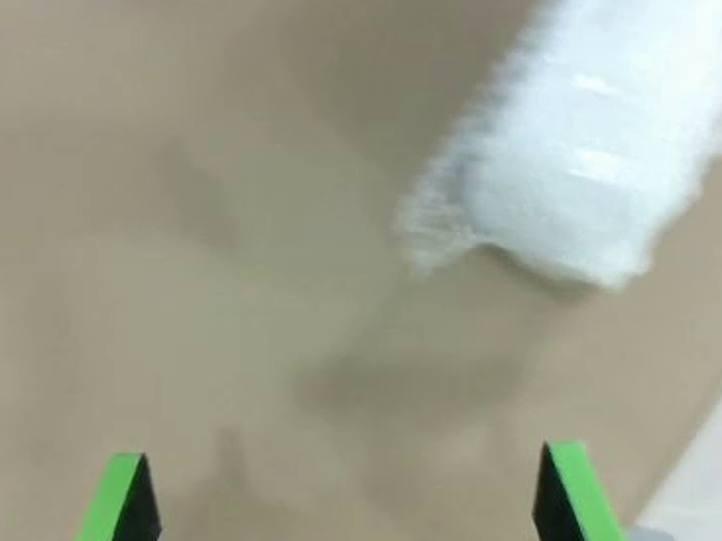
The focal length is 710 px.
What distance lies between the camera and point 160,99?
255 millimetres

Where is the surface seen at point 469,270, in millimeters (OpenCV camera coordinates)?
(40, 0, 261)

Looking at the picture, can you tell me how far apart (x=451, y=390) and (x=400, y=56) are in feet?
0.42

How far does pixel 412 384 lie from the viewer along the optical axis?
254 millimetres

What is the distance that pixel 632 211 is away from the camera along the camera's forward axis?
18.9 cm

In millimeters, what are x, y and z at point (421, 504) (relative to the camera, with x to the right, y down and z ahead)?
(22, 85, 250)

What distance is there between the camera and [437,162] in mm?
264

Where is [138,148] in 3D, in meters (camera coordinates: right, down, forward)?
(-0.082, -0.045, 0.252)

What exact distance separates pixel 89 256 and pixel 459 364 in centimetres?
14.0

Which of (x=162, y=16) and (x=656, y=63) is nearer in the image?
(x=656, y=63)

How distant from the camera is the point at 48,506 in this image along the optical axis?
0.23 m

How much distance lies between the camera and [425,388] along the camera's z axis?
0.25 meters

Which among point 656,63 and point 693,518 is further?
point 693,518

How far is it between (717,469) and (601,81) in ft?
0.56

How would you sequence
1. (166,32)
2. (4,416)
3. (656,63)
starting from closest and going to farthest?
(656,63)
(4,416)
(166,32)

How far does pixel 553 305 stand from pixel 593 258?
6.9cm

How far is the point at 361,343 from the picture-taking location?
0.25 meters

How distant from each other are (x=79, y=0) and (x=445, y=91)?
0.490 feet

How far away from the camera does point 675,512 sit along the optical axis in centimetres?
25.5

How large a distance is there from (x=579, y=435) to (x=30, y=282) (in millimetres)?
212

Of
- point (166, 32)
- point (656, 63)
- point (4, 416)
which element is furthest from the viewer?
point (166, 32)

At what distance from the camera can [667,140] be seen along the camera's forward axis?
0.19m

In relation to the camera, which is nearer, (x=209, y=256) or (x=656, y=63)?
(x=656, y=63)
